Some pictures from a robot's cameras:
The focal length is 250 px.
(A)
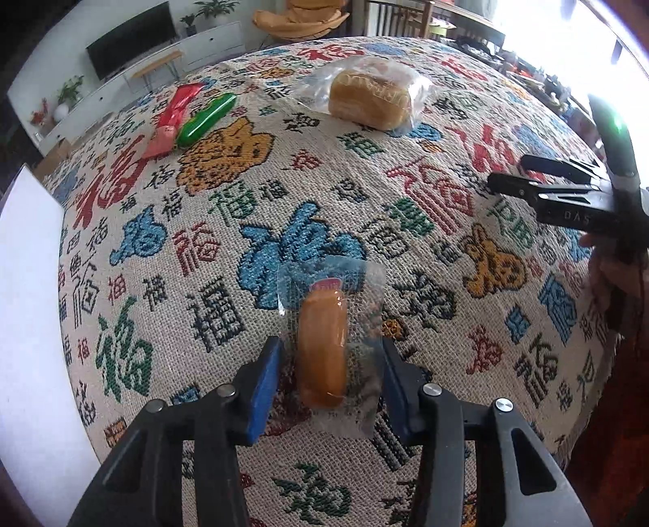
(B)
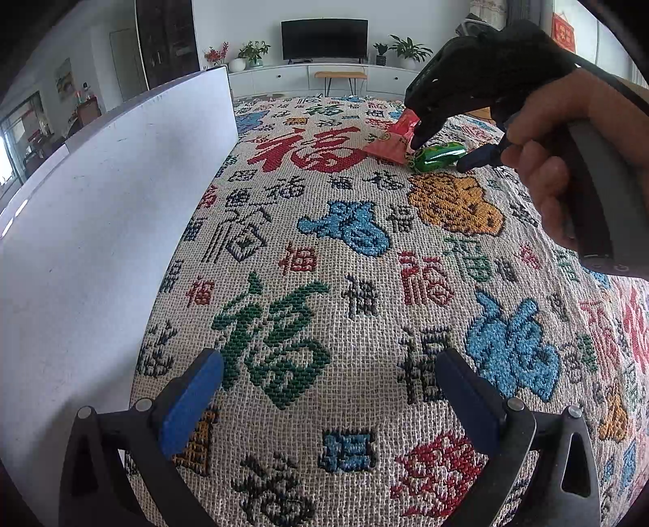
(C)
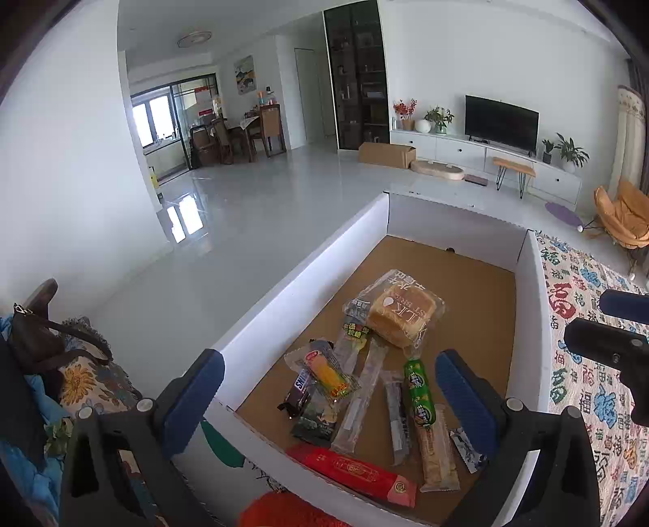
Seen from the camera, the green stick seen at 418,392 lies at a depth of 0.254 m.
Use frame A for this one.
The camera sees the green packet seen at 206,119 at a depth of 0.190 m.
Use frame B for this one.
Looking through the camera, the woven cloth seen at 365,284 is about 0.137 m away.
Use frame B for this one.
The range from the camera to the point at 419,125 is 0.181 m.
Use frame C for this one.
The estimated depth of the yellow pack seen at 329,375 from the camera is 0.287 m.
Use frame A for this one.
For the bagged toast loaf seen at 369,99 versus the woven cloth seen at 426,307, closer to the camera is the woven cloth.
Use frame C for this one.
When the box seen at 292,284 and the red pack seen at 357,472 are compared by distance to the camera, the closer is the red pack.
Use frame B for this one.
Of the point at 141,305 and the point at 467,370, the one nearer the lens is the point at 467,370.
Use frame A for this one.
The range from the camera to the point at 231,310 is 0.135 m.
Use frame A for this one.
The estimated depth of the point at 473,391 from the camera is 0.115 m.
